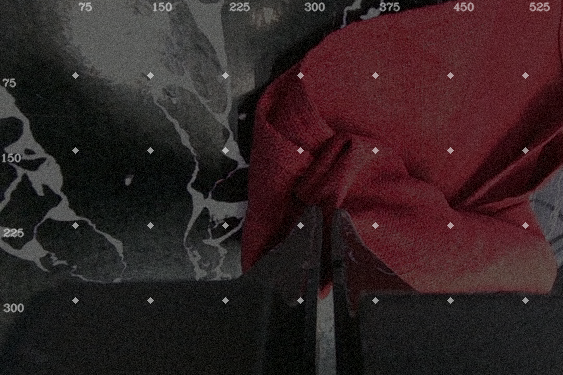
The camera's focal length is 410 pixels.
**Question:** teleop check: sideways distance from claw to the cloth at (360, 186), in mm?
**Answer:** Best guess: 11 mm right.

